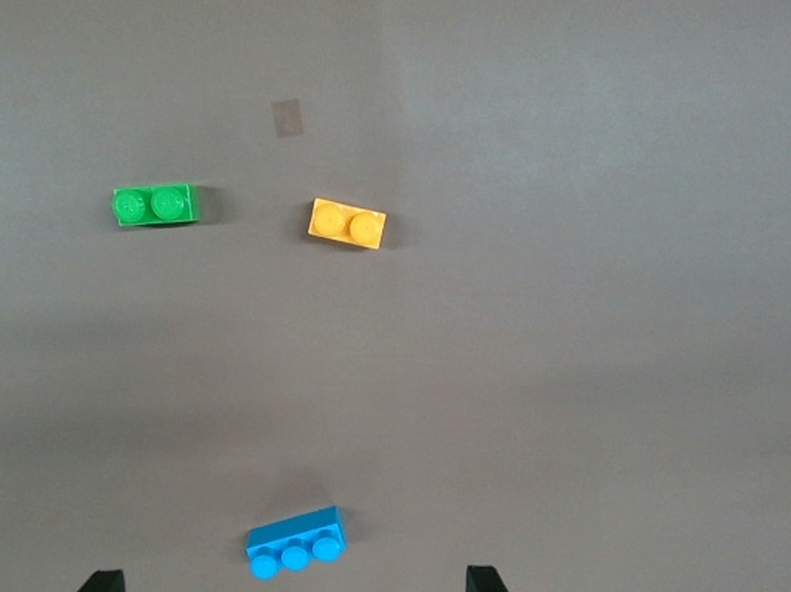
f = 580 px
**Determine the length of the green brick at <150, 203>.**
6.8 cm

**Determine the length of the yellow block.**
6.1 cm

**Determine the length of the blue brick at <289, 543>.**
9.7 cm

**Check whether the green brick at <150, 203> measures more than 2 cm from side to side. (yes/no)**
yes

